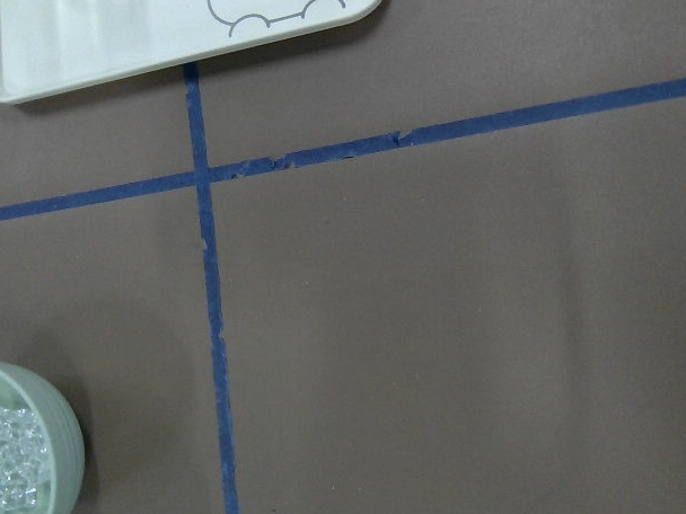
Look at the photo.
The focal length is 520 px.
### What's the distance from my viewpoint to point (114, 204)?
14in.

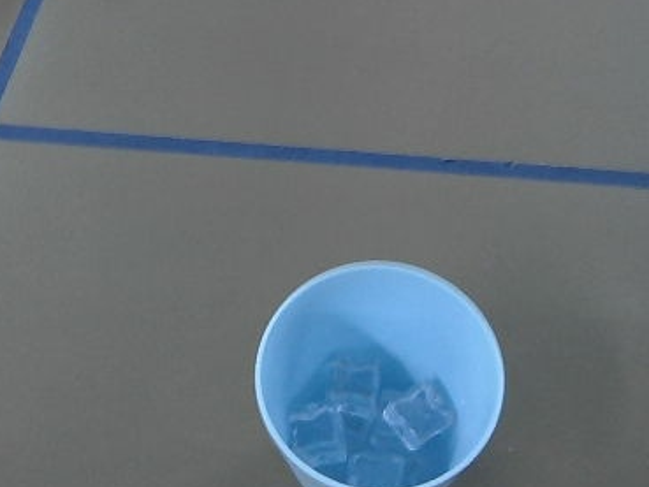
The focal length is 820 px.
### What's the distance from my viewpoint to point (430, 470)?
12in.

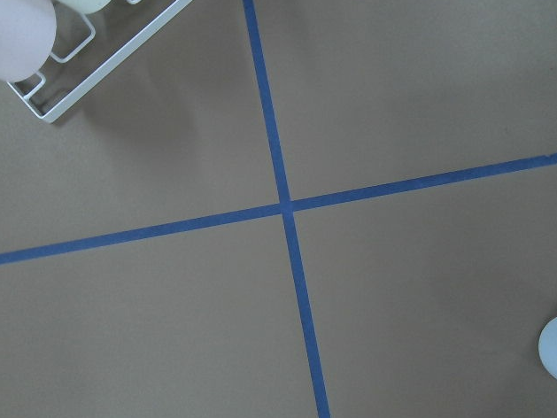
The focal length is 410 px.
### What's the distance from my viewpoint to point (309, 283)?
14in.

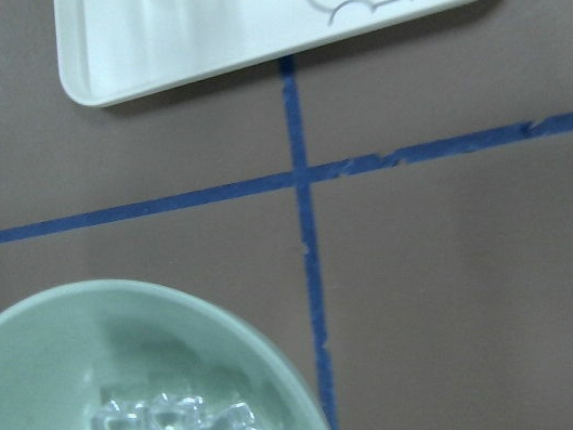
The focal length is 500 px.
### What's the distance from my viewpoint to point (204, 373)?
7in.

